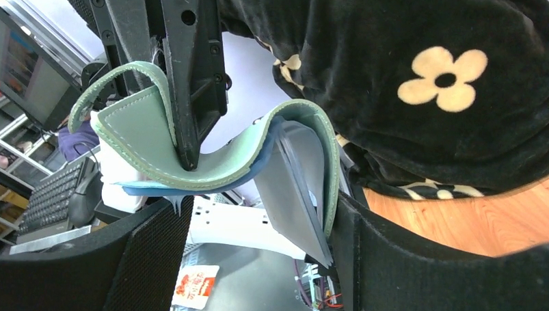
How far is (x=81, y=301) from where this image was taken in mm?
62

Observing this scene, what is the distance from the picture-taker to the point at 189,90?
0.453ft

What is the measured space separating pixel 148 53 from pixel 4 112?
4753mm

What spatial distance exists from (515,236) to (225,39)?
1.888 feet

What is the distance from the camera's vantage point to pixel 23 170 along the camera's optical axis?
358.0cm

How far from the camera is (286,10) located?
39.0 cm

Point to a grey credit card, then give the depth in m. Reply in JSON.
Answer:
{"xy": [292, 178], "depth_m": 0.122}

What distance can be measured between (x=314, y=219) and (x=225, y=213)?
0.341 m

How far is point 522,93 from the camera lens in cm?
39.9

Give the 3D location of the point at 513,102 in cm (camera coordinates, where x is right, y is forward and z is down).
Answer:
(32.7, 40.2, -7.3)

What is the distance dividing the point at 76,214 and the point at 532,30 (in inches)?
28.43

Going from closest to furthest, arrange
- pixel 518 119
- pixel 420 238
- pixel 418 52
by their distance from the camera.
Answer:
pixel 420 238 < pixel 418 52 < pixel 518 119

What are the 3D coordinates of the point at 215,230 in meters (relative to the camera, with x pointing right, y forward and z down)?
(-0.088, 0.433, 0.110)

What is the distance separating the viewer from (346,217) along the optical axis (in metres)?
0.111

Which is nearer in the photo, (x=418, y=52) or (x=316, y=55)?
(x=418, y=52)

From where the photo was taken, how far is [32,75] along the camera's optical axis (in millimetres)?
496

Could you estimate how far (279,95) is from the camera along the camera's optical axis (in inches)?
25.32

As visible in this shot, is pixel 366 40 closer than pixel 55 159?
Yes
